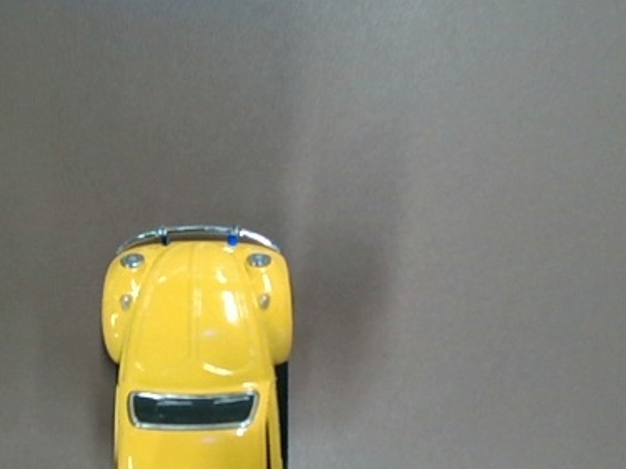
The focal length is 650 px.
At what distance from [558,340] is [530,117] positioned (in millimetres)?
61

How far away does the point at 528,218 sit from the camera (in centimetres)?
18.0

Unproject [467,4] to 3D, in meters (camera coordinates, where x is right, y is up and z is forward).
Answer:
(0.039, 0.059, 0.176)

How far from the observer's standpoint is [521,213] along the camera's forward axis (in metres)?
0.180

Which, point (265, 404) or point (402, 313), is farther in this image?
point (402, 313)

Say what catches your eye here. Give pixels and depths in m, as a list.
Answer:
- car (197, 426): 0.136 m

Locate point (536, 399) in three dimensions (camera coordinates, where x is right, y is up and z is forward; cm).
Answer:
(6.1, -4.6, 18.2)

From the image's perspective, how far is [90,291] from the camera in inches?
6.53

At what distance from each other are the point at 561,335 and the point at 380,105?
8.0 cm

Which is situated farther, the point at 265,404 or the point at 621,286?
the point at 621,286

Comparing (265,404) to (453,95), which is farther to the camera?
(453,95)

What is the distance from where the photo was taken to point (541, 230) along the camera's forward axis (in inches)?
7.12

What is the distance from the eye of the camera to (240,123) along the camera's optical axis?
0.557 feet

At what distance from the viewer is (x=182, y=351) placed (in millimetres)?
138

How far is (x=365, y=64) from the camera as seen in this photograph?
17.3cm

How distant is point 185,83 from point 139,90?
0.48 inches

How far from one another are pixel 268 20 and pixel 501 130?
0.222 feet

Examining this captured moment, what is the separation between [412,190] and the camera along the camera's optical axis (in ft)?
0.578
